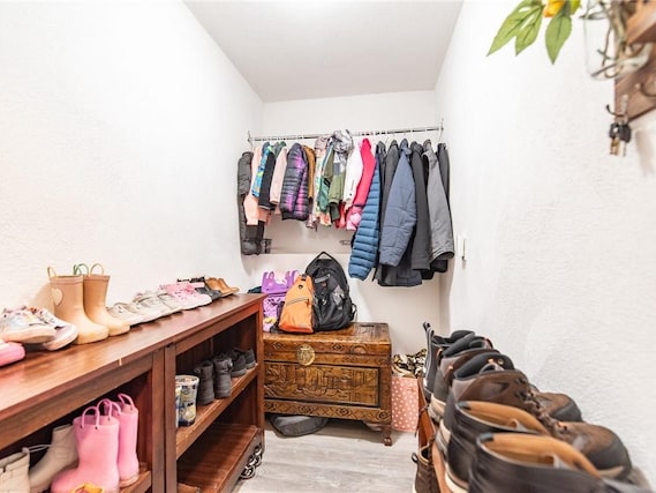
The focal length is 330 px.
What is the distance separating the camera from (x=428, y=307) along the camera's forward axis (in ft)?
8.37

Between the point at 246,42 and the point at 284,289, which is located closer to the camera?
the point at 246,42

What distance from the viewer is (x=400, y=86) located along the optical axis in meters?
2.56

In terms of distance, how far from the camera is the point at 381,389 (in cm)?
196

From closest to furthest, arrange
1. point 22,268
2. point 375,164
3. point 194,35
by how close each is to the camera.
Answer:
1. point 22,268
2. point 194,35
3. point 375,164

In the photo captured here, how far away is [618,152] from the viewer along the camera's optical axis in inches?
22.9

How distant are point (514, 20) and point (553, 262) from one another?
0.52 metres

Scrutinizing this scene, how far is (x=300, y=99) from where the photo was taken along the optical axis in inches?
110

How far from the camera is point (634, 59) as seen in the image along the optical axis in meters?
0.48

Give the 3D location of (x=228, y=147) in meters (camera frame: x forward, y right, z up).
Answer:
(2.25, -0.67, 0.67)

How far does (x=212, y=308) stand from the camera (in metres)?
1.45

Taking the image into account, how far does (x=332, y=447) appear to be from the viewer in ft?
6.24

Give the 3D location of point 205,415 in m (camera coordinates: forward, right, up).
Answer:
(1.26, -0.47, -0.64)

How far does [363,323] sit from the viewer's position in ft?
8.16

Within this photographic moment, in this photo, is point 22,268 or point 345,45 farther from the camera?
point 345,45

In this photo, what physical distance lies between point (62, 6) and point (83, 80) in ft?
0.69

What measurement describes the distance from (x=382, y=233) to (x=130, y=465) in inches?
61.9

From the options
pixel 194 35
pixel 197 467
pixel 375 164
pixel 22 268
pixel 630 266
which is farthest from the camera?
pixel 375 164

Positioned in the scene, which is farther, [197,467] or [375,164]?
[375,164]

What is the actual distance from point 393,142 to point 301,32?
86 centimetres

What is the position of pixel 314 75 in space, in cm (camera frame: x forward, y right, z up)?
(241, -10, 124)

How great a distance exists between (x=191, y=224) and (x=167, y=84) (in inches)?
27.1

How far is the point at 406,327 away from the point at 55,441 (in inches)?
85.7
